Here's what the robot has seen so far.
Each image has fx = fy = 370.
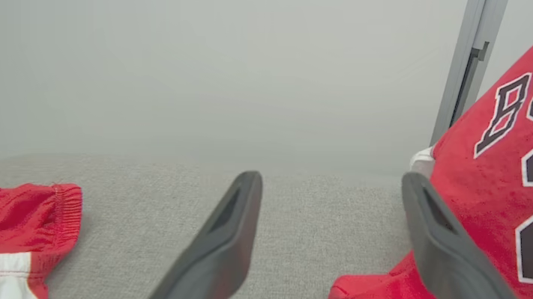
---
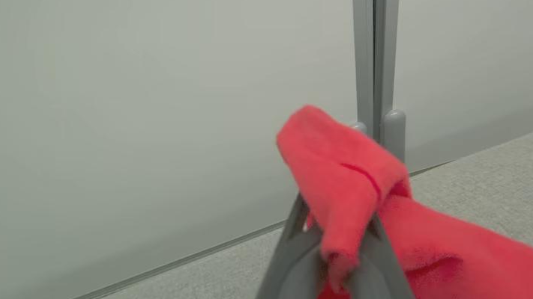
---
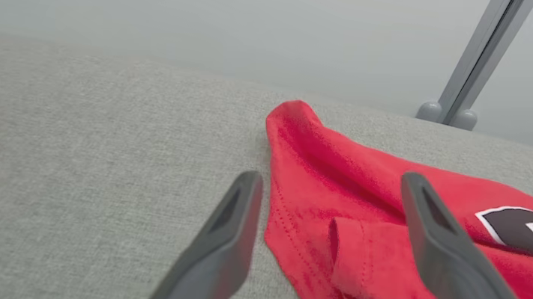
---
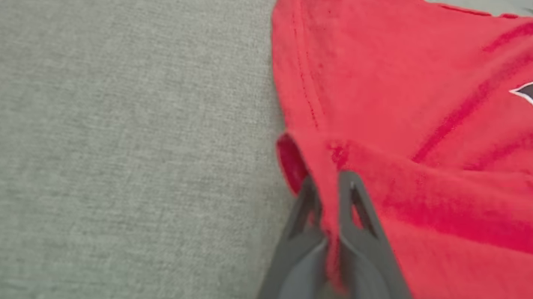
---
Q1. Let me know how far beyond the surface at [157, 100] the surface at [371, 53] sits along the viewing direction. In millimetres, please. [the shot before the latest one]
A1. 279

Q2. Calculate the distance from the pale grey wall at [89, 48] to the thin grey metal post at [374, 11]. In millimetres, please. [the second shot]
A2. 322

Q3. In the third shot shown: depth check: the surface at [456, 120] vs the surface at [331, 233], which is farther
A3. surface at [456, 120]

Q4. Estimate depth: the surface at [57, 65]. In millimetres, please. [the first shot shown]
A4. 748

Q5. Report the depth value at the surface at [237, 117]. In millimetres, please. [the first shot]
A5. 730

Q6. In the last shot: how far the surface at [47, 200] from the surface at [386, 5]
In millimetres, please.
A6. 206

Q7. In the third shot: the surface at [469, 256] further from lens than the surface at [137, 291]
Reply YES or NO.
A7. NO

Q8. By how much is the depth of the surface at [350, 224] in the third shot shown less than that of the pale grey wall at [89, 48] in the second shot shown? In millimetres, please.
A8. 260

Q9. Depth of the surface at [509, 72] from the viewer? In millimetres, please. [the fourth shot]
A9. 197

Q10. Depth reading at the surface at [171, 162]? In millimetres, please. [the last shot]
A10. 140

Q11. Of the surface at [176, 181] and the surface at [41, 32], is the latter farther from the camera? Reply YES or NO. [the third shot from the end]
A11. NO

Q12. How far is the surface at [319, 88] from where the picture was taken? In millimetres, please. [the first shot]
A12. 677

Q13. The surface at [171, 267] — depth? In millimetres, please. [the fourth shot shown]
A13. 117

